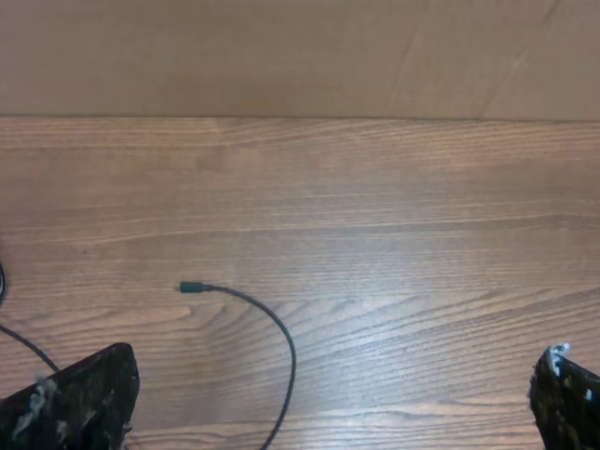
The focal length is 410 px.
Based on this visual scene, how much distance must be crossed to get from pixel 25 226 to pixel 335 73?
15.93 inches

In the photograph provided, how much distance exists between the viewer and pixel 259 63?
18.79 inches

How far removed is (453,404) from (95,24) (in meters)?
0.551

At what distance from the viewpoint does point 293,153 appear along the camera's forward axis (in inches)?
21.50

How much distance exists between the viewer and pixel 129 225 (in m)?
0.502

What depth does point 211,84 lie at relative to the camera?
0.506m

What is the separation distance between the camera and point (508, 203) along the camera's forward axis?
0.530 metres

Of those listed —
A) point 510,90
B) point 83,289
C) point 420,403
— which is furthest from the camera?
point 510,90

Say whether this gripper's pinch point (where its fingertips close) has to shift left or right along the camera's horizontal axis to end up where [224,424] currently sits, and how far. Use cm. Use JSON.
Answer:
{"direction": "left", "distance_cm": 8.5}

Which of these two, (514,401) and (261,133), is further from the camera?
(261,133)

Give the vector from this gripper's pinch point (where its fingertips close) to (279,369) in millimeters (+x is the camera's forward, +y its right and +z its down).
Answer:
(352, -30, 124)

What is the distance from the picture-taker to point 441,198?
0.530 m

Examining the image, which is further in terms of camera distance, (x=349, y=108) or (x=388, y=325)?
(x=349, y=108)

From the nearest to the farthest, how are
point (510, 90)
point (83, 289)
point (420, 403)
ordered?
point (420, 403) → point (83, 289) → point (510, 90)

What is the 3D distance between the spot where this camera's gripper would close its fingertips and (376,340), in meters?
0.387

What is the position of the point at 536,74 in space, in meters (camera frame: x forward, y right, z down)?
(0.495, 0.307, -0.195)

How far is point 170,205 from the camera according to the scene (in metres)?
0.513

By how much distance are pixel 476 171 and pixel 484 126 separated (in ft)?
0.262

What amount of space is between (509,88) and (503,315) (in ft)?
0.988

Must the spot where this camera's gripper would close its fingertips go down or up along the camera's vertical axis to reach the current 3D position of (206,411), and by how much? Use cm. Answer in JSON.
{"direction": "down", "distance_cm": 16.0}

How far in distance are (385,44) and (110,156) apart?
14.33 inches

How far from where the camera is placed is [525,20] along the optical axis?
16.49 inches

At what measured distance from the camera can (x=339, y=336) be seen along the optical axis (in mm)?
461

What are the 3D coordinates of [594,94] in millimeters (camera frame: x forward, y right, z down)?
(532, 416, -185)

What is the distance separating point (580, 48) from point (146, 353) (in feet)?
2.001

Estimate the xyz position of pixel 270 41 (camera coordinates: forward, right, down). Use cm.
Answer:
(44.8, -3.1, -20.0)

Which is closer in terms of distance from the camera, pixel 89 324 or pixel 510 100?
pixel 89 324
